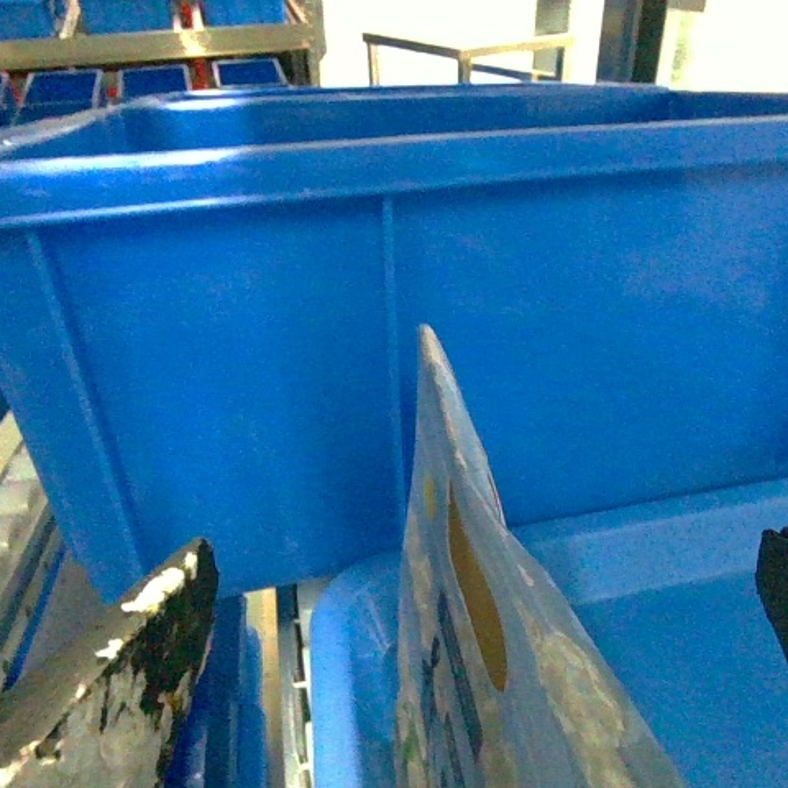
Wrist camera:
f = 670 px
(1) Sideways, where's the flower gift bag seen at [476, 673] compared to the fingertips, in mm? No need to be exact.
Solution: left 2 millimeters
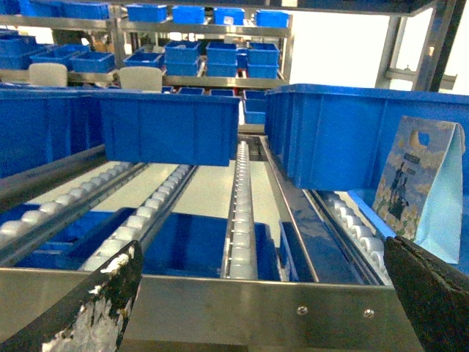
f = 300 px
(2) Sideways, where's the similar dark-print bag seen at [421, 187] compared to the fingertips, in mm? No need to be exact.
Solution: right 189 millimeters
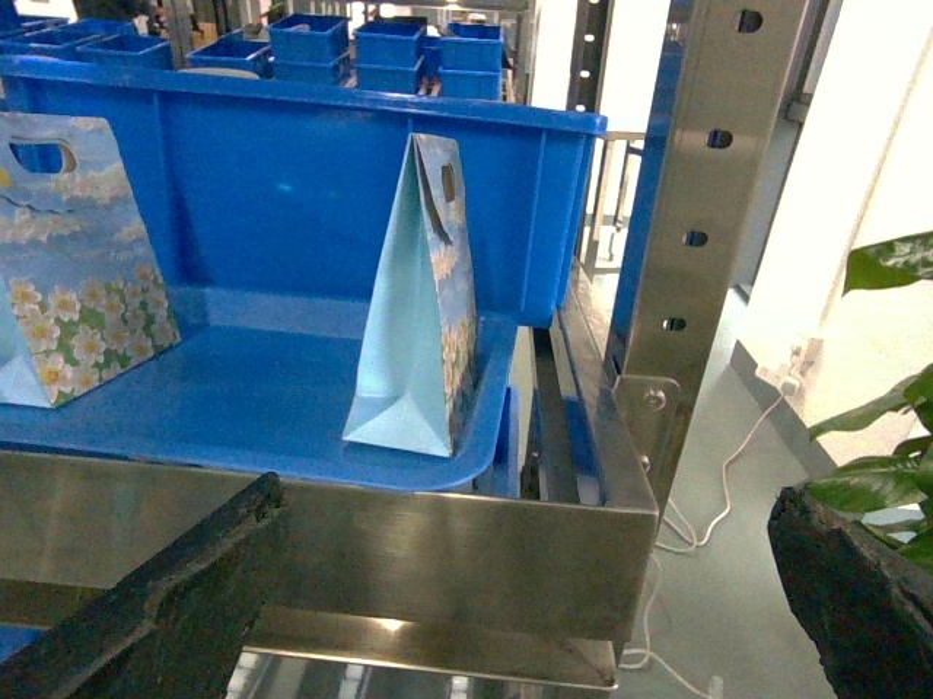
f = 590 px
(3) Sideways, where's the steel post seen at [715, 219] compared to the fingertips, in mm? No need to be exact.
Solution: right 107 millimeters
